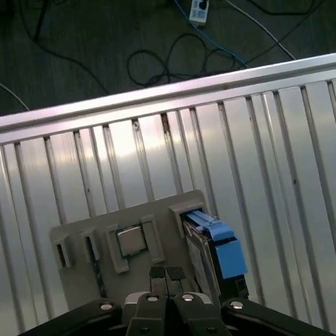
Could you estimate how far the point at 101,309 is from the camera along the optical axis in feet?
0.34

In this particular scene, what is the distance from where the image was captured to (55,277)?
0.36 m

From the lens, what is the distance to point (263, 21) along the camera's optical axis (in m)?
1.30

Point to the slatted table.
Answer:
(276, 175)

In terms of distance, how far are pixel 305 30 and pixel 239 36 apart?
31.5cm

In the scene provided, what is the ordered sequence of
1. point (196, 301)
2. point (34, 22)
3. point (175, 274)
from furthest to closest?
point (34, 22) → point (175, 274) → point (196, 301)

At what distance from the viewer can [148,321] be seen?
0.09m

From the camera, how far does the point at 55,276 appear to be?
358 mm

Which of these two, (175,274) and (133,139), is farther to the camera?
(133,139)

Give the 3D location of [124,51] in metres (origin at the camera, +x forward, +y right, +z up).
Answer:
(1.219, -0.189, 0.508)

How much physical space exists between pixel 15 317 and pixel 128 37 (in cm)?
116.2

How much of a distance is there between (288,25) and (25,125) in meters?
1.34

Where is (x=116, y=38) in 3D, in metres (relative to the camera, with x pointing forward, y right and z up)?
(1.216, -0.226, 0.564)

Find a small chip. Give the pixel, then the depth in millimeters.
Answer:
(132, 240), 354 millimeters

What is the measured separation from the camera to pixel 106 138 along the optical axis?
37.9 centimetres

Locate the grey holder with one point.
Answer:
(81,285)

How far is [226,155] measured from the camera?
1.285ft

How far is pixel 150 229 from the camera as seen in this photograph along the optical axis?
359 millimetres

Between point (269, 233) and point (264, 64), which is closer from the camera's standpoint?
point (269, 233)

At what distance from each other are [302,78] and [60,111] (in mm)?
337
